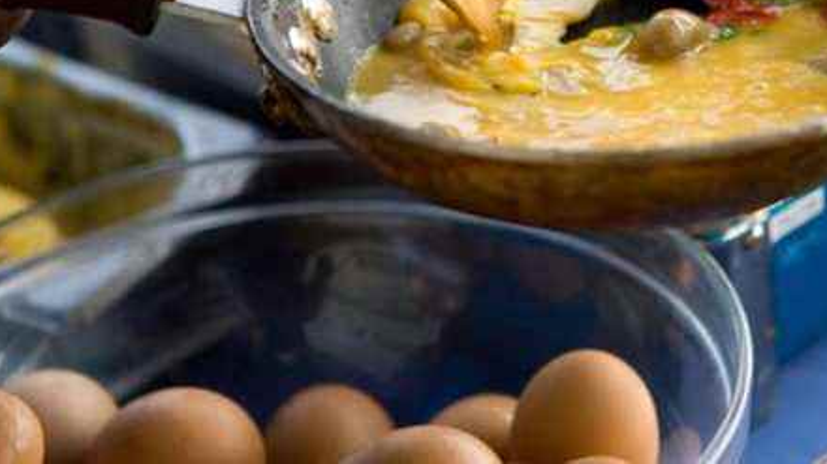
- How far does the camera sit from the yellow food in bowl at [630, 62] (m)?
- The depth is 0.849 m.
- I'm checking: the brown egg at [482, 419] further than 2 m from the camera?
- Nope.
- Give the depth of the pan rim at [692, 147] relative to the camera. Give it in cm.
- It's about 73.3 cm away.
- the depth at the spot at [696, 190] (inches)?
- About 29.4 in.
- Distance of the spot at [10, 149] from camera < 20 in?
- Nope.
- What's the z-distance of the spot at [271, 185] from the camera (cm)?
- I'd say 95.8 cm.
